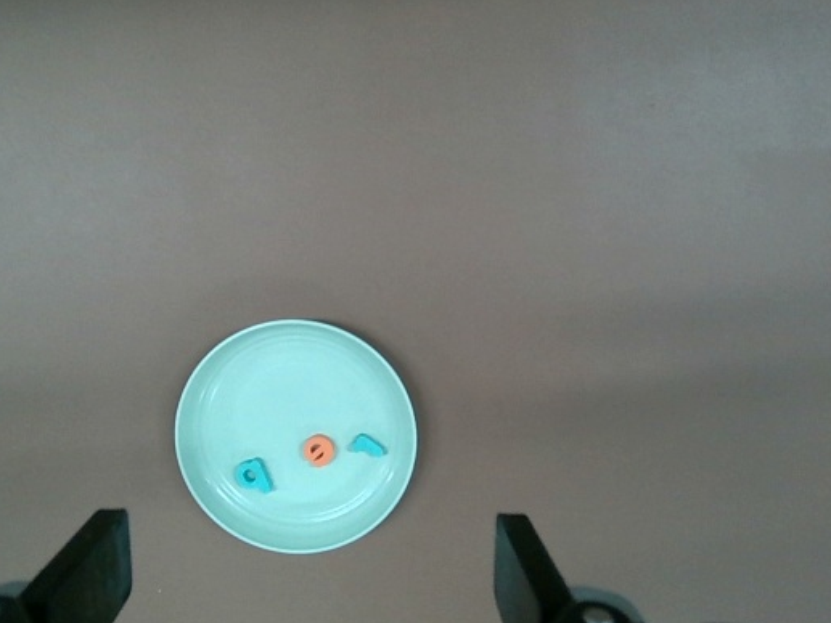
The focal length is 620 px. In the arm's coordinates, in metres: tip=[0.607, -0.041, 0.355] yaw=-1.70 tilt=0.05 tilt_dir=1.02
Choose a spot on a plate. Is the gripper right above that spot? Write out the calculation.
Plate: at (288, 390)
Spot straight below the gripper: (362, 333)
Offset right in the picture ≈ -0.063 m
Offset up in the picture ≈ -0.049 m
Picture right, in the arm's axes = (cos(yaw), sin(yaw)) = (cos(-1.70), sin(-1.70)) = (-0.129, -0.992)
Picture up, in the arm's axes = (-sin(yaw), cos(yaw)) = (0.992, -0.129)
Move = offset right · picture right + offset up · picture up = -0.063 · (-0.129, -0.992) + (-0.049) · (0.992, -0.129) = (-0.040, 0.069) m
Target = tip + move = (0.607, -0.041) + (-0.040, 0.069) = (0.567, 0.028) m
Length of the move = √((-0.040)² + 0.069²) = 0.080 m
Lined up (within 0.02 m)? 0.080 ≥ 0.02, so no
